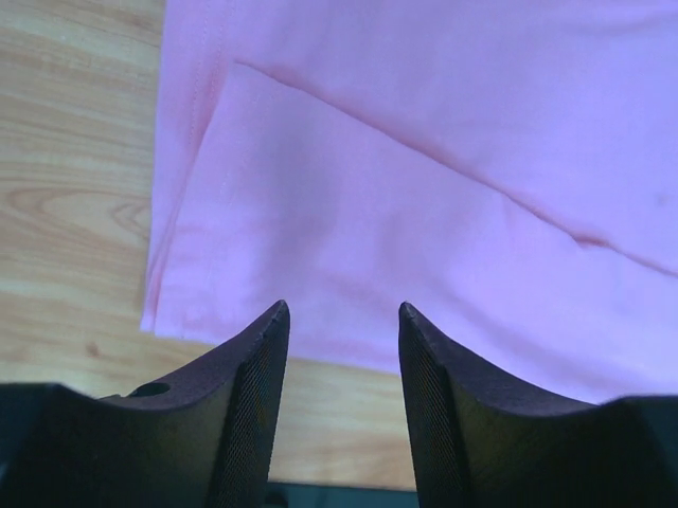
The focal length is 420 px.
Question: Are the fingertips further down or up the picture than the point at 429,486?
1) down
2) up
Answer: 2

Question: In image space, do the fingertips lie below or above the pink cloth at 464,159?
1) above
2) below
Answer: 2

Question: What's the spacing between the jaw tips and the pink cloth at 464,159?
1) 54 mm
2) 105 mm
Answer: 2

